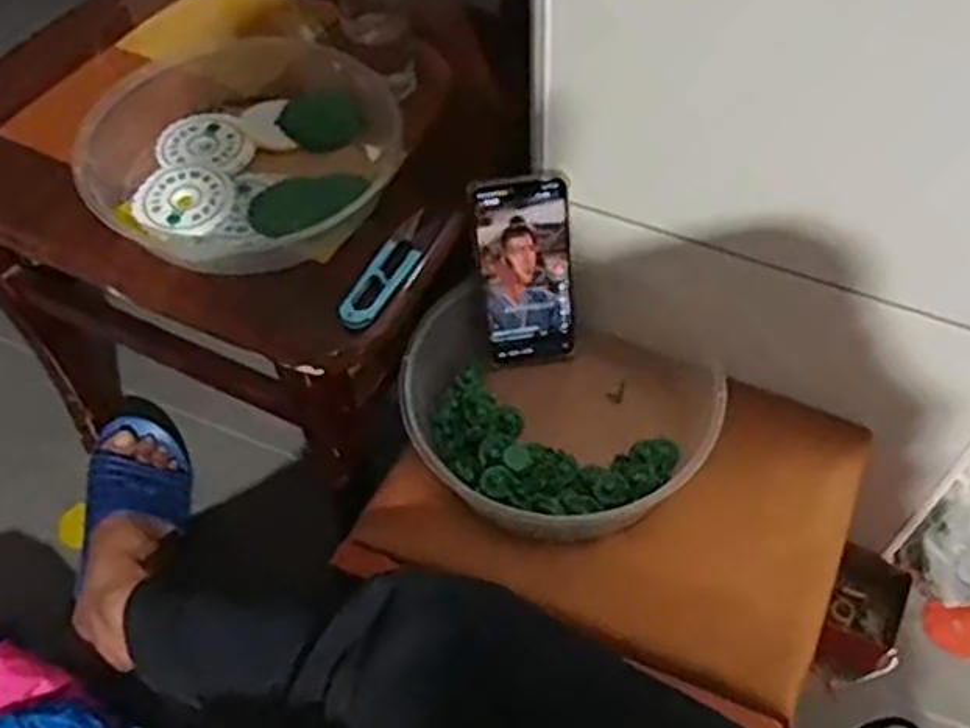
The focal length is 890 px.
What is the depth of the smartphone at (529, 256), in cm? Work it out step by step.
Opposite edges: (518, 176), (532, 360)
Actual size across the line of sight ≈ 14.9 cm
Apparent size = √((532 − 518)² + (360 − 176)²) = 185 px
Distance = focal length × actual size ÷ apparent size = 890 × 14.9 ÷ 185 = 71.7 cm
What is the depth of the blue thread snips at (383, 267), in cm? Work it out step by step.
Opposite edges: (421, 217), (340, 321)
Actual size across the line of sight ≈ 9.2 cm
Apparent size = √((421 − 340)² + (321 − 217)²) = 132 px
Distance = focal length × actual size ÷ apparent size = 890 × 9.2 ÷ 132 = 62.0 cm
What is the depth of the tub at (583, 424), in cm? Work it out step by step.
Opposite edges: (404, 354), (703, 467)
Actual size across the line of sight ≈ 25.3 cm
Apparent size = √((703 − 404)² + (467 − 354)²) = 320 px
Distance = focal length × actual size ÷ apparent size = 890 × 25.3 ÷ 320 = 70.4 cm
